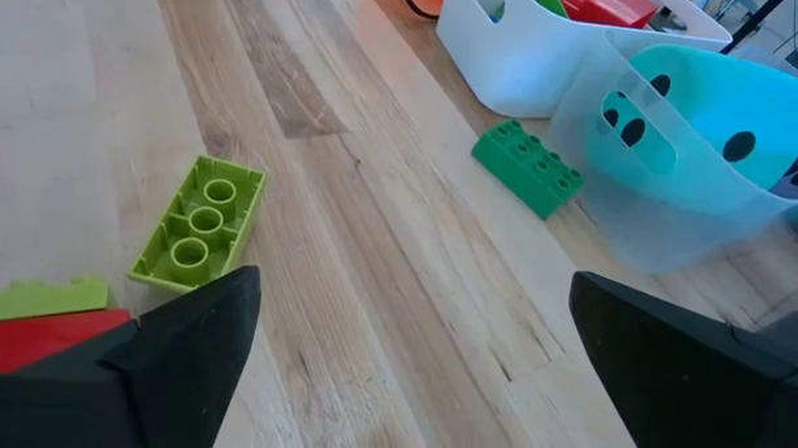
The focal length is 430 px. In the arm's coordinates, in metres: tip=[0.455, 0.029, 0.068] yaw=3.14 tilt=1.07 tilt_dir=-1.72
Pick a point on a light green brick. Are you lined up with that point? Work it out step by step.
Light green brick: pixel (200, 225)
Going straight down, the gripper lands at: (353, 386)
Gap right in the image ~ -0.071 m
Gap up in the image ~ 0.054 m
Image right, in the arm's axes = (cos(yaw), sin(yaw)) = (cos(3.14), sin(3.14)) = (-1.000, 0.002)
Image up, in the arm's axes = (-sin(yaw), cos(yaw)) = (-0.002, -1.000)
Move = gap right * image right + gap up * image up = -0.071 * (-1.000, 0.002) + 0.054 * (-0.002, -1.000) = (0.071, -0.054) m
New position = tip + move = (0.455, 0.029) + (0.071, -0.054) = (0.526, -0.025) m
Length of the move = sqrt(0.071**2 + (-0.054)**2) = 0.089 m
Lined up (within 0.02 m)? 0.089 >= 0.02, so no
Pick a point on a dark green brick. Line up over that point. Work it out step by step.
Dark green brick: pixel (526, 166)
Going straight down, the gripper lands at: (353, 386)
Gap right in the image ~ 0.098 m
Gap up in the image ~ 0.131 m
Image right, in the arm's axes = (cos(yaw), sin(yaw)) = (cos(3.14), sin(3.14)) = (-1.000, 0.002)
Image up, in the arm's axes = (-sin(yaw), cos(yaw)) = (-0.002, -1.000)
Move = gap right * image right + gap up * image up = 0.098 * (-1.000, 0.002) + 0.131 * (-0.002, -1.000) = (-0.098, -0.131) m
New position = tip + move = (0.455, 0.029) + (-0.098, -0.131) = (0.357, -0.102) m
Length of the move = sqrt((-0.098)**2 + (-0.131)**2) = 0.164 m
Lined up already (within 0.02 m)? 0.164 >= 0.02, so no
